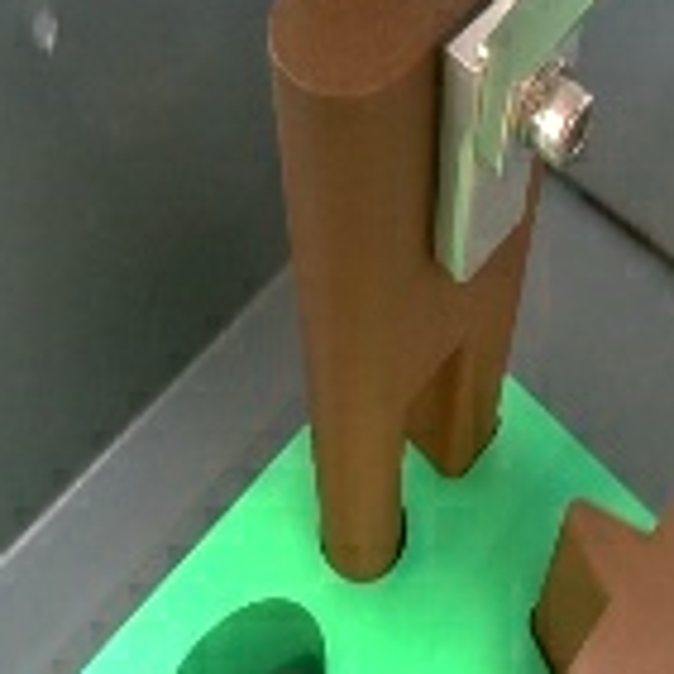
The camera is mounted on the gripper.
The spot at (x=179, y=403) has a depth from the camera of 30.9 centimeters.
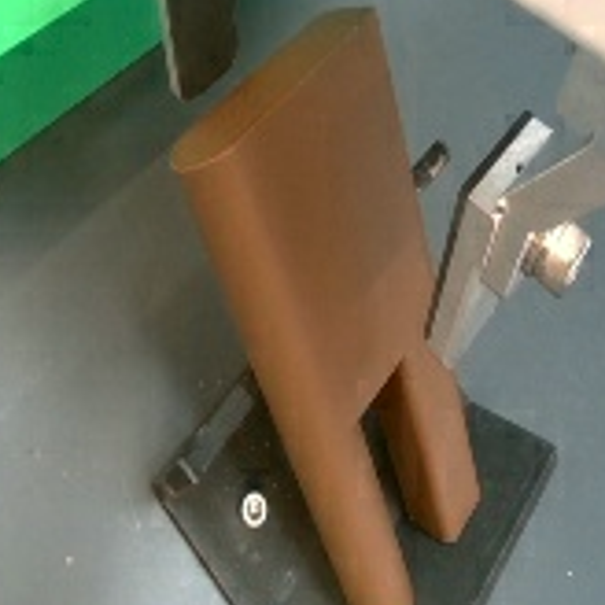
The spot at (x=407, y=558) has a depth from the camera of 22.5 centimeters.
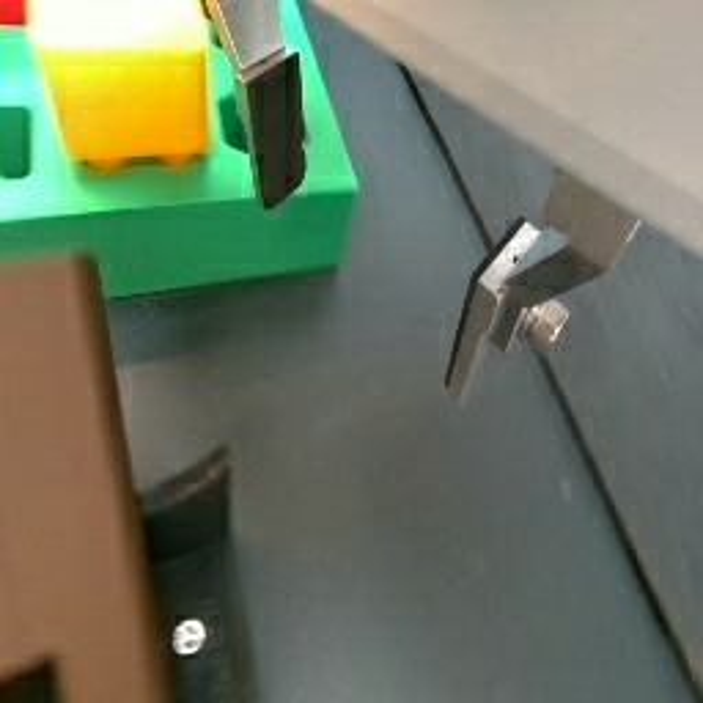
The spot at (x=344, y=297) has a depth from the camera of 26.8 centimeters.
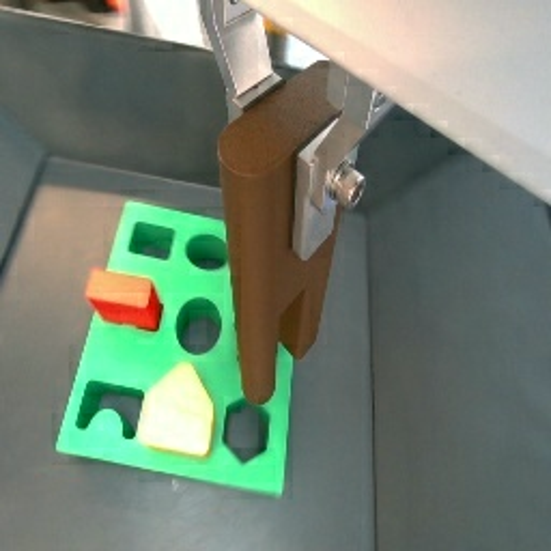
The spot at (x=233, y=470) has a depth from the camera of 34.0 centimeters.
